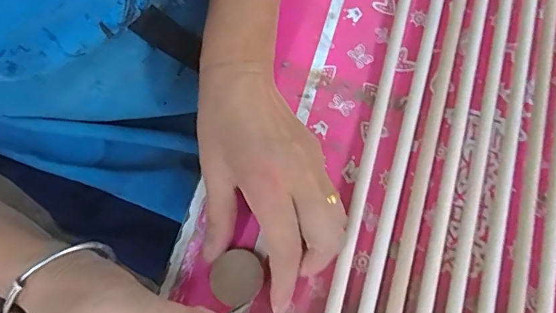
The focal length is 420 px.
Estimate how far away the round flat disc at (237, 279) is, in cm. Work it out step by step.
Endpoints: (237, 247), (237, 309)
Physical size: about 4.2 cm
Apparent size = 309 - 247 = 62 px
Distance = focal length * physical size / apparent size = 420 * 4.2 / 62 = 28.5 cm
